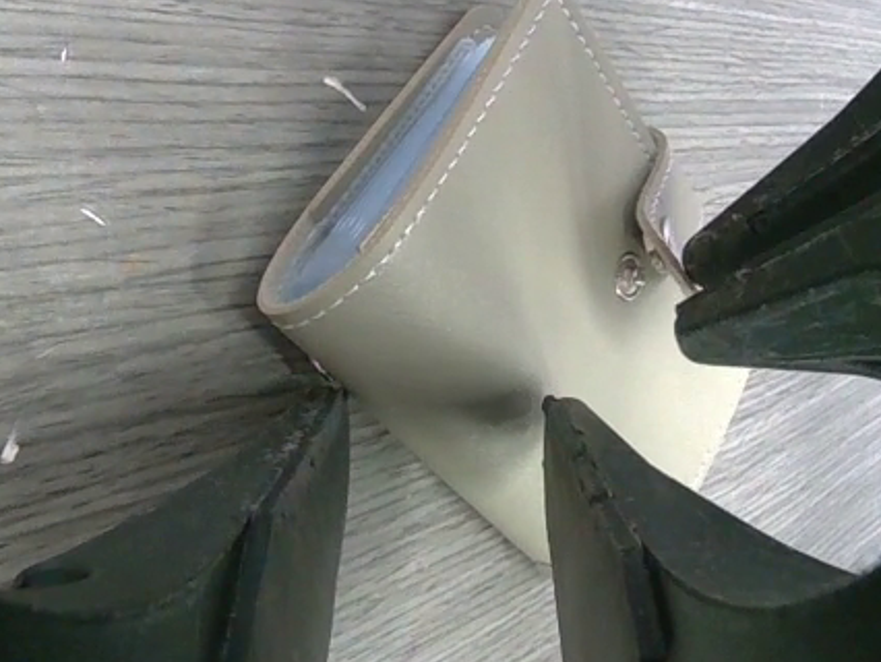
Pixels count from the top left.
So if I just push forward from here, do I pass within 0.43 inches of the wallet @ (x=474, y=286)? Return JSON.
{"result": false}
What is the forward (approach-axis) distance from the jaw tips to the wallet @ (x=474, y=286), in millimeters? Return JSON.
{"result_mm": 8}
